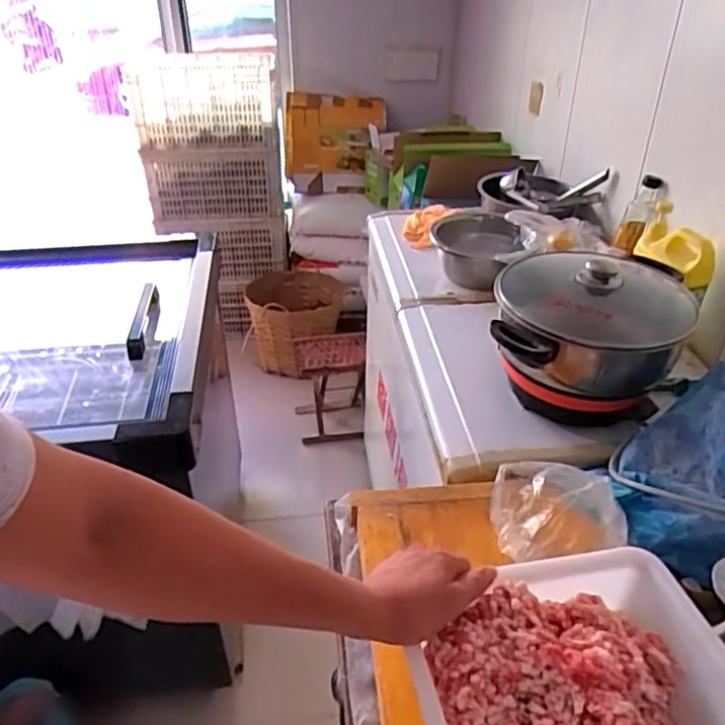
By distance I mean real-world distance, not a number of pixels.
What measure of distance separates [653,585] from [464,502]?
0.897 ft

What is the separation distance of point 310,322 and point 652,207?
143.6cm

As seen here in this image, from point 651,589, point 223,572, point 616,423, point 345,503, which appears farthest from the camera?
point 616,423

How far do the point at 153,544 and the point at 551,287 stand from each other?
2.404 ft

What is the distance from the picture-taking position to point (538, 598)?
25.48 inches

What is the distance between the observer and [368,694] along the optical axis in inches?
27.34

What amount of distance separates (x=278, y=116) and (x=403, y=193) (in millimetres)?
673

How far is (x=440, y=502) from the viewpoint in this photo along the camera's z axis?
880 mm

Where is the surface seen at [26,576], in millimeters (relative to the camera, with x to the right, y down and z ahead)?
(-210, 134, 404)

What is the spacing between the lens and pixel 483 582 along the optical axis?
24.77 inches

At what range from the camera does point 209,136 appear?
2.122 m

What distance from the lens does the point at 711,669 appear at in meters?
0.606

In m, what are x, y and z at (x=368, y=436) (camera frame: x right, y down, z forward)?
(0.019, 0.256, 2.221)

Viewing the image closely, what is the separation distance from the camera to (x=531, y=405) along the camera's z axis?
102.1 centimetres

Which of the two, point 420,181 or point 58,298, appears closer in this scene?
point 58,298

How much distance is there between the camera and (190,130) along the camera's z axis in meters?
2.125

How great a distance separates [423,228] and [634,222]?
45.9 cm

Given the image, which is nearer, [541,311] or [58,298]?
[541,311]

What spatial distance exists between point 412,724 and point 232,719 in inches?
41.38

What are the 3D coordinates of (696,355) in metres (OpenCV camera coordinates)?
(0.616, -0.012, 1.193)

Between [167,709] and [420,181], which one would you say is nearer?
[167,709]

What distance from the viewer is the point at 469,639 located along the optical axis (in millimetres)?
580

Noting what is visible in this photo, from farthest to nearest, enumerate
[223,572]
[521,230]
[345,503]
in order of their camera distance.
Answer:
[521,230] → [345,503] → [223,572]
